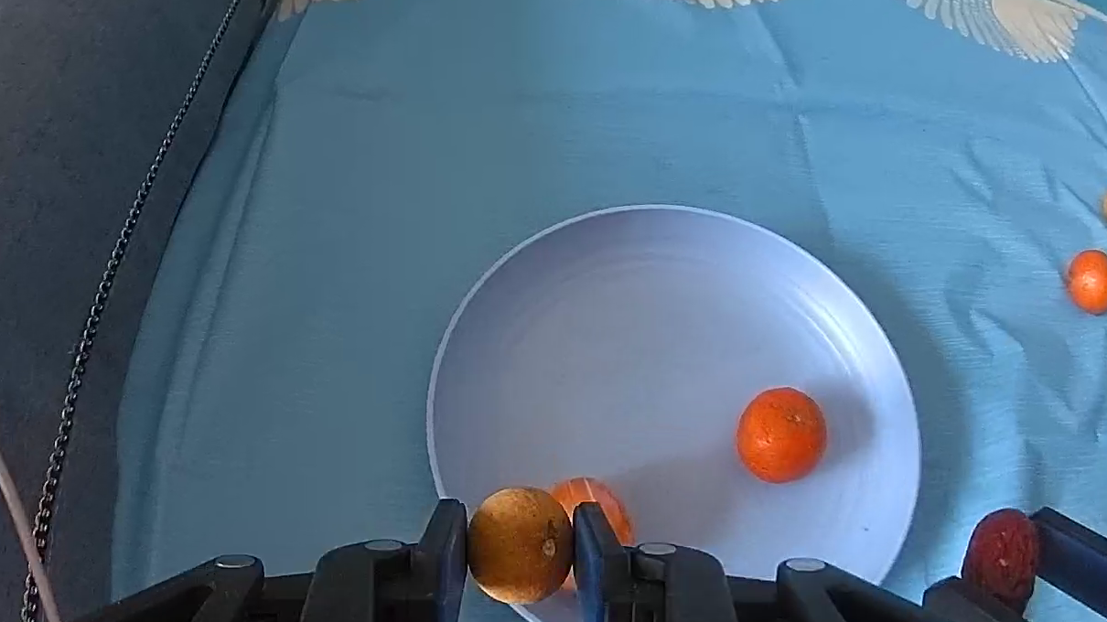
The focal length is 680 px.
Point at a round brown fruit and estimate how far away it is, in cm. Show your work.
Location: (520, 535)
Endpoints: (520, 487), (520, 603)
Span in the image = 603 - 487 = 116 px
Physical span: about 2.4 cm
Depth = focal length * physical span / span in the image = 680 * 2.4 / 116 = 14.1 cm
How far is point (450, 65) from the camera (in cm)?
37.5
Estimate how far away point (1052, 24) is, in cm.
43.6
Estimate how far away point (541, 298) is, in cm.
28.2
